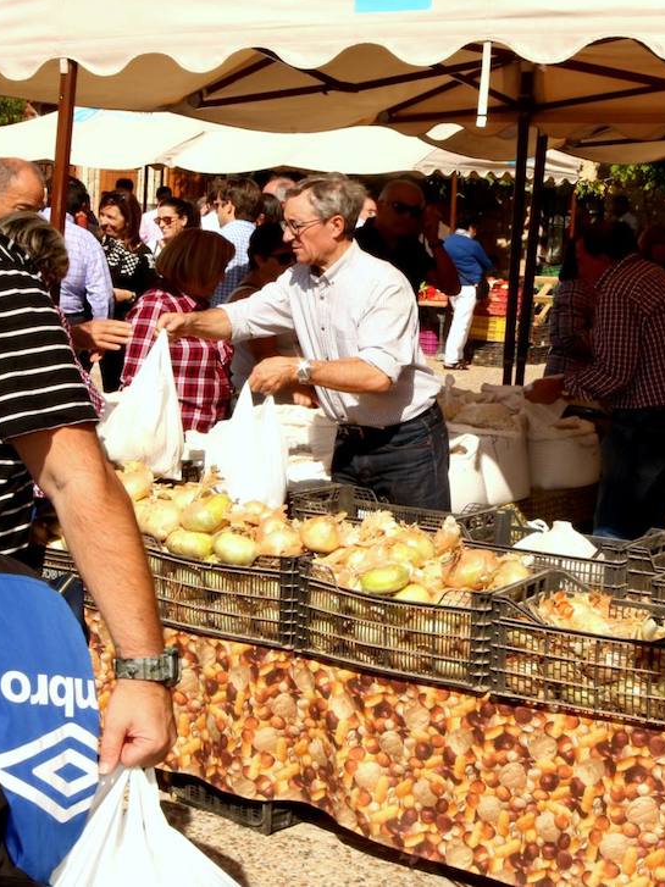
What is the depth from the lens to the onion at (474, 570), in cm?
393.2
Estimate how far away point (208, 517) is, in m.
4.277
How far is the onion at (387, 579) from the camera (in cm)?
384.8
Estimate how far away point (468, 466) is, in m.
5.977
